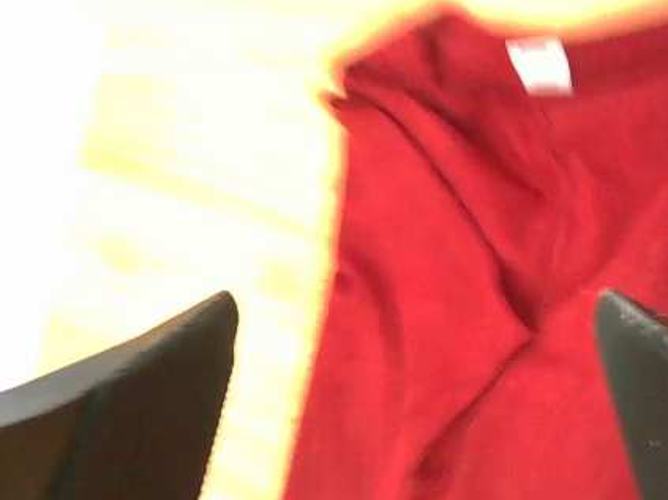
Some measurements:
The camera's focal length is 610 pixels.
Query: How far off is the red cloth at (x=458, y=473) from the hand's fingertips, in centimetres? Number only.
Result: 21.8
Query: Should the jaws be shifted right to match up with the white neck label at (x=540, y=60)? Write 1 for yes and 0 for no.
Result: 1
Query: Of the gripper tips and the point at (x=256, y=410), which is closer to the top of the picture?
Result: the gripper tips
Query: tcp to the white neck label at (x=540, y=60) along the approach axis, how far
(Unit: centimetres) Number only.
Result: 19.4
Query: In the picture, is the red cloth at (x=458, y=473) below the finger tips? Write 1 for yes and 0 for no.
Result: 1
